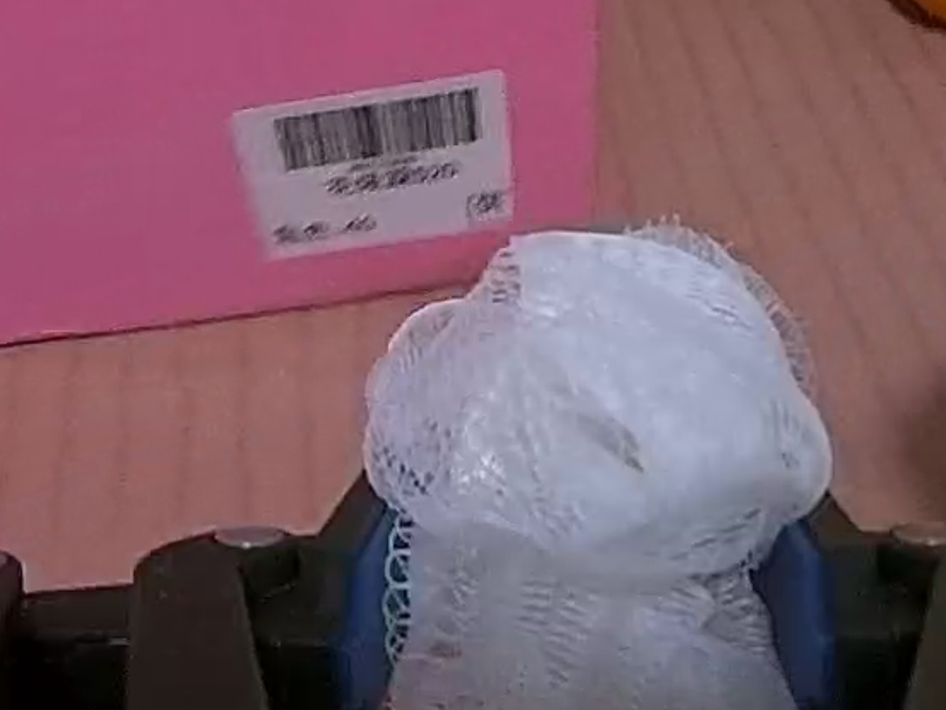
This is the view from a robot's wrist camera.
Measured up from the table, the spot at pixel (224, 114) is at 2.2 inches.
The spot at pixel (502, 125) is 1.8 inches above the table.
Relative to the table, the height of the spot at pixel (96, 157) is 2.0 inches.
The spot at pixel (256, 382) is 0.0 inches above the table.
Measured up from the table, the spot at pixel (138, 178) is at 1.7 inches.
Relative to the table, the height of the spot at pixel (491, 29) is 2.7 inches.
